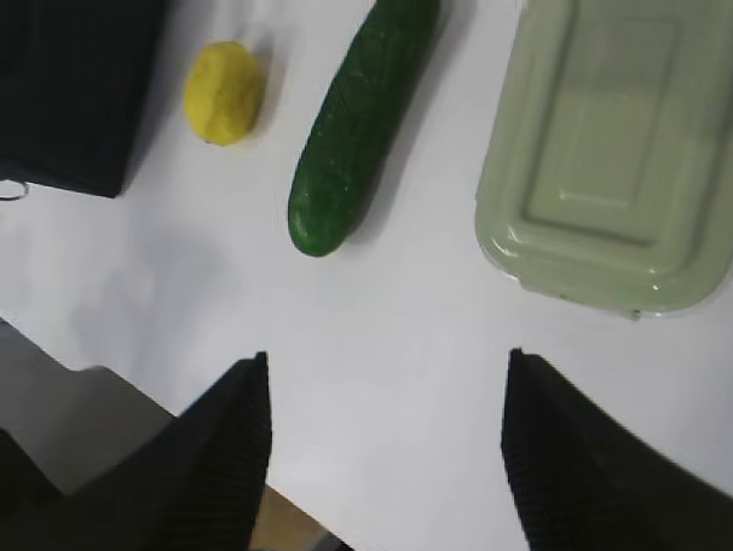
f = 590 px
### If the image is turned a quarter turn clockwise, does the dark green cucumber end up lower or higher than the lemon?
Lower.

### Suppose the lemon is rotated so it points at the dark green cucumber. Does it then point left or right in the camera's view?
Right.

